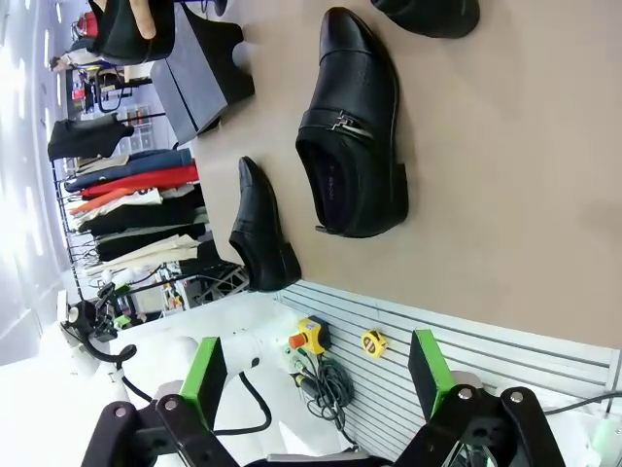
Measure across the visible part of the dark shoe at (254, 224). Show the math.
True size ≈ 21.9 cm
Opposite edges: (240, 184), (277, 290)
Apparent size = √((277 − 240)² + (290 − 184)²) = 112 px
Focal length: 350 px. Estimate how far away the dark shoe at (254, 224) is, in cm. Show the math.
Distance from the camera = focal length × true size ÷ apparent size = 350 × 21.9 ÷ 112 = 68.4 cm
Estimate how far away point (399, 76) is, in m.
0.35
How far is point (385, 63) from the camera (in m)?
0.35
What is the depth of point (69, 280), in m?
4.98
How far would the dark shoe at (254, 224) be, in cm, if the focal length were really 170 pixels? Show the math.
Distance from the camera = focal length × true size ÷ apparent size = 170 × 21.9 ÷ 112 = 33.2 cm
